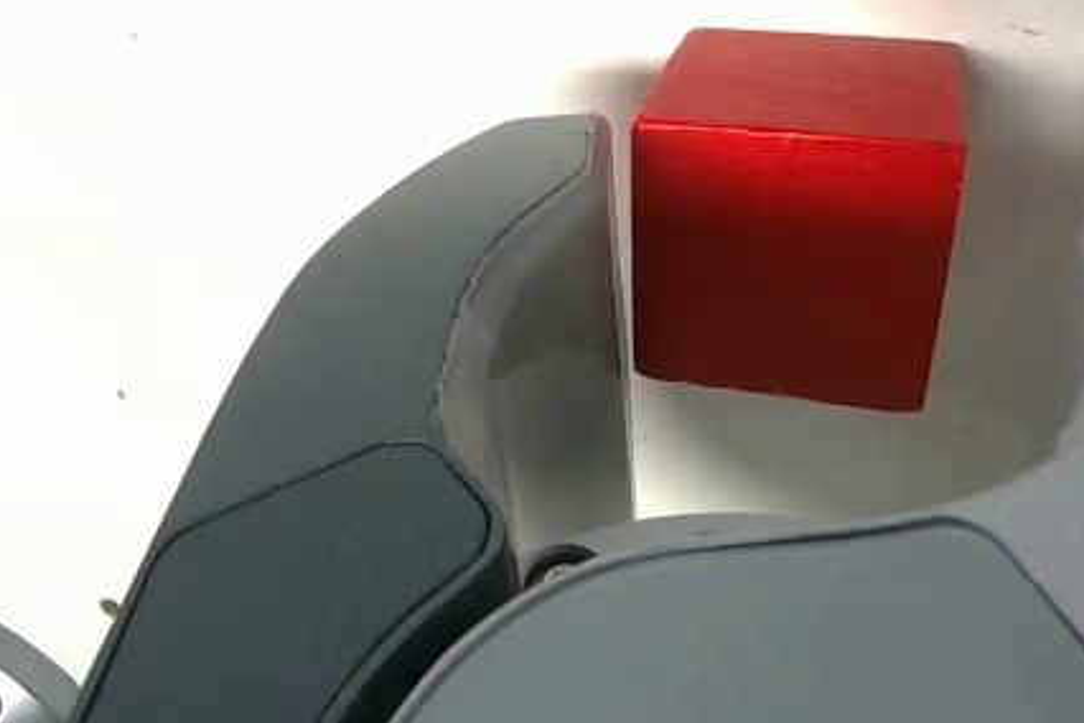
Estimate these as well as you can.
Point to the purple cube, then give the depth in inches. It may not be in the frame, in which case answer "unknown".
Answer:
unknown
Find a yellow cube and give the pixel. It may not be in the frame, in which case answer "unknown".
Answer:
unknown
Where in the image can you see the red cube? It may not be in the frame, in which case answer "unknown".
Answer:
x=797, y=212
